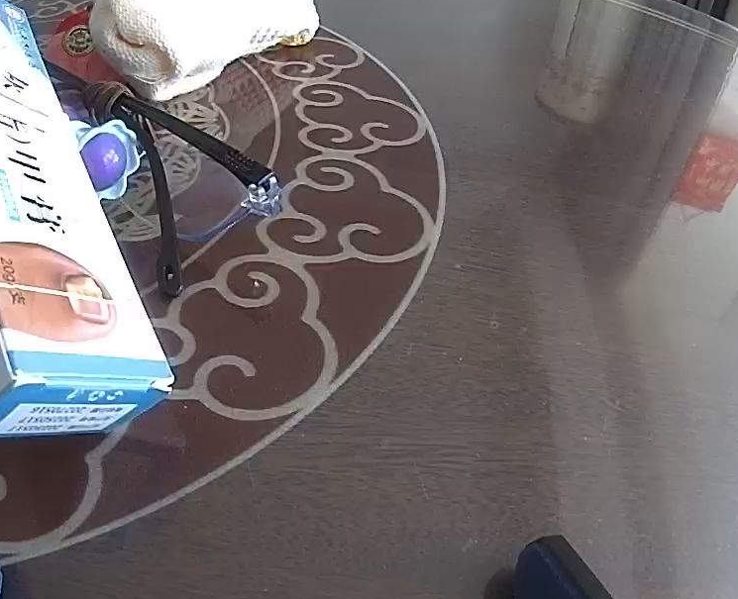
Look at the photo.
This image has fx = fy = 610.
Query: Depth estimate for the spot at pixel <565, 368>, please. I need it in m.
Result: 0.158 m.
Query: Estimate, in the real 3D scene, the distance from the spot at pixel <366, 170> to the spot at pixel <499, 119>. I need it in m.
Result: 0.076 m.
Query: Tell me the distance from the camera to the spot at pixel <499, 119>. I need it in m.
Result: 0.243 m.
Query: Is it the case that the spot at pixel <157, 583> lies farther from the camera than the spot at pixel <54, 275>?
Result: Yes.
